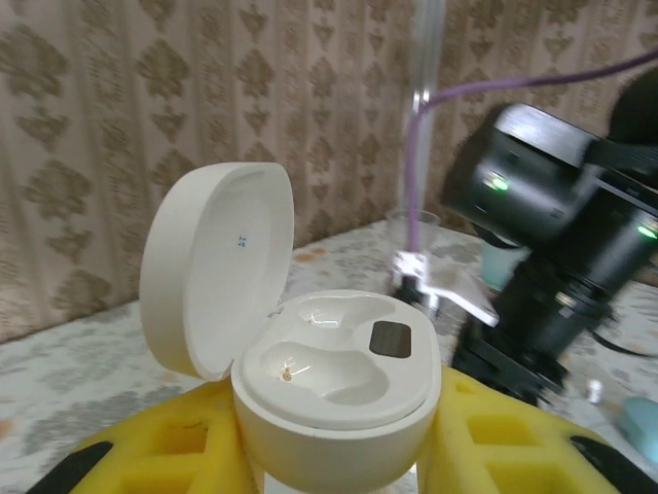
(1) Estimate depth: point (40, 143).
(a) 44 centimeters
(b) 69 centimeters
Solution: a
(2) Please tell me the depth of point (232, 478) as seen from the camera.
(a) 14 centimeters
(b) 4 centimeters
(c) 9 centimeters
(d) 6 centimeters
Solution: d
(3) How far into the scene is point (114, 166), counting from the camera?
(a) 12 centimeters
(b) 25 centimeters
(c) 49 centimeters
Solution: c
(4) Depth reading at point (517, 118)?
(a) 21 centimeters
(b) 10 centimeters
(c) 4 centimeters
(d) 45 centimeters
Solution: a
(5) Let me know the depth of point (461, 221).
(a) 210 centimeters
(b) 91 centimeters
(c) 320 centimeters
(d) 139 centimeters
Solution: b
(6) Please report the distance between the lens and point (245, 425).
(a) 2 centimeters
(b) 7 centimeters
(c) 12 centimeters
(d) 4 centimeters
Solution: b
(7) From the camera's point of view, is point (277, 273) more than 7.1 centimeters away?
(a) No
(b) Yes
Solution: b
